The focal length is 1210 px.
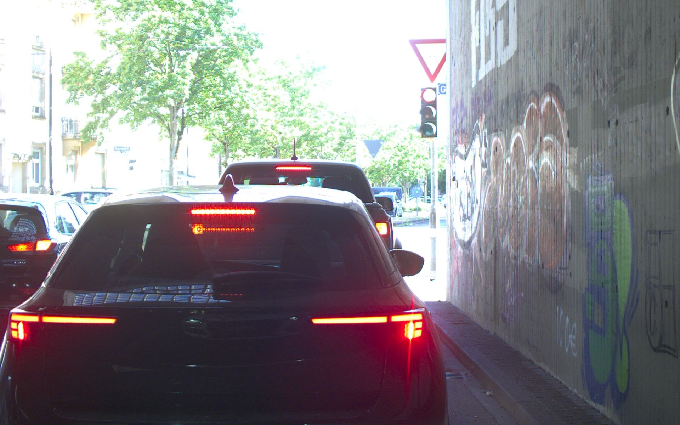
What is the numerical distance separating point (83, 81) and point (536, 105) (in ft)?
157

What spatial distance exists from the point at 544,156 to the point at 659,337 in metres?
3.44

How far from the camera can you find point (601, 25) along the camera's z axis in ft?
25.9

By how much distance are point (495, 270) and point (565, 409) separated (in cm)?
463

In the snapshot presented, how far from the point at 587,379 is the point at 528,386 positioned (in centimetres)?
84

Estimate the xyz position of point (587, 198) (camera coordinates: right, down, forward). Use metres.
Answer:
(1.72, -0.07, 8.37)

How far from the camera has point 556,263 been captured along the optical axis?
9406 mm

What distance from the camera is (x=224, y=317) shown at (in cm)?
433

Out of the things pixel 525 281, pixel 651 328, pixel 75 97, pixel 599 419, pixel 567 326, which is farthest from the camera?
pixel 75 97

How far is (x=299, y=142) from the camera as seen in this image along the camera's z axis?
78.9m

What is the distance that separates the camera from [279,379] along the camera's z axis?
14.1ft

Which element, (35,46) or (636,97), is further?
(35,46)

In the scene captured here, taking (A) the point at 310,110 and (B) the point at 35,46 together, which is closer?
(B) the point at 35,46

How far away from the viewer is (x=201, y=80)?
57.5 metres

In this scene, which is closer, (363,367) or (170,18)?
(363,367)

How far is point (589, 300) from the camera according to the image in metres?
8.29

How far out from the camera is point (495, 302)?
12.5 meters

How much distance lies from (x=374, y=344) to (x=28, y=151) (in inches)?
2156

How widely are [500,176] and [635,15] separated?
5.26 meters

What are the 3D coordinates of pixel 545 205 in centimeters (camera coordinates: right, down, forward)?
(170, -2, 991)

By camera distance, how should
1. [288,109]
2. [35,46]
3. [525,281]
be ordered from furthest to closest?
1. [288,109]
2. [35,46]
3. [525,281]

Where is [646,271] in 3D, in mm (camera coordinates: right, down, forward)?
(1748, 358, 6877)

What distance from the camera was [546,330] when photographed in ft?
32.3
